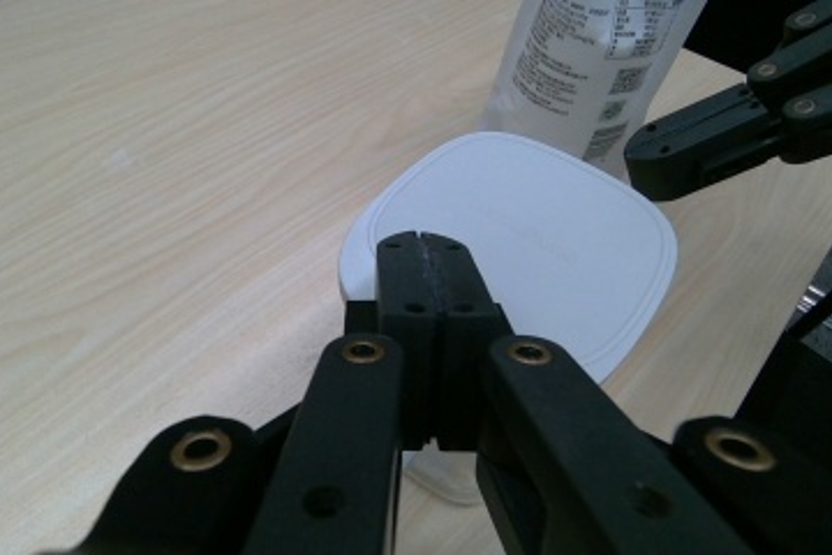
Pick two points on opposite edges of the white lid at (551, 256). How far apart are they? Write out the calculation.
Physical size ≈ 7.0 cm
Opposite edges: (373, 199), (666, 293)
Size in pixels = √((666 - 373)² + (293 - 199)²) = 308 px
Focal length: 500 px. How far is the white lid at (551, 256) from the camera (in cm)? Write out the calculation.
Distance from the camera = focal length · physical size / size in pixels = 500 · 7.0 / 308 = 11.4 cm
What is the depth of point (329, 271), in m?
0.267
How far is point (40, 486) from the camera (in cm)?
19.5
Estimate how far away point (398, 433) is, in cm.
6.3
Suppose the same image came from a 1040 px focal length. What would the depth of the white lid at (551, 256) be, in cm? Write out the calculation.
Distance from the camera = focal length · physical size / size in pixels = 1040 · 7.0 / 308 = 23.6 cm
